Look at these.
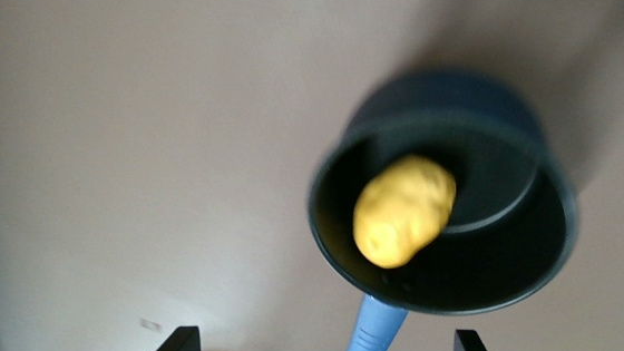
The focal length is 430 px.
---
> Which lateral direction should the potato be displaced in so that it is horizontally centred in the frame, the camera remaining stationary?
Left.
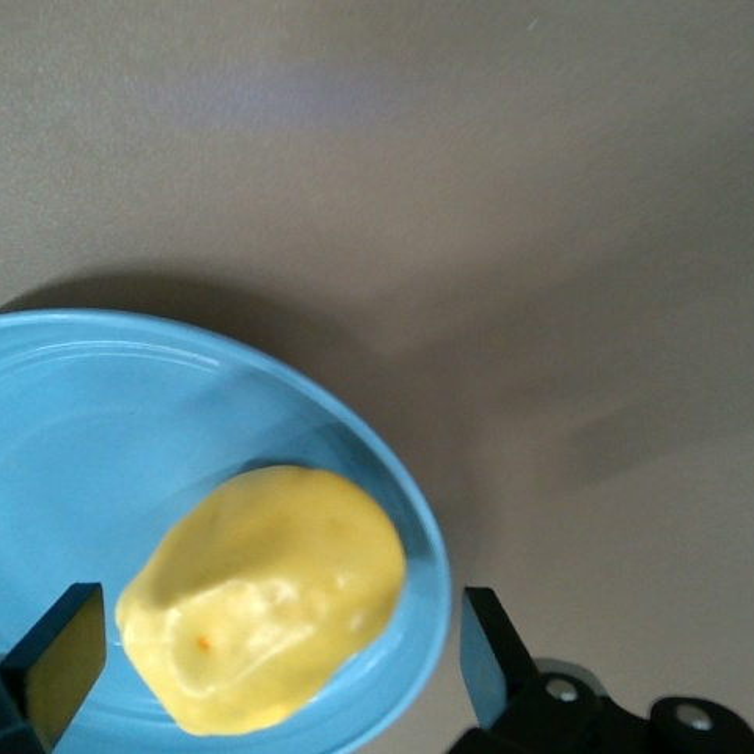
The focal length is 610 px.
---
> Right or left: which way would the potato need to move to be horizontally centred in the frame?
Right.
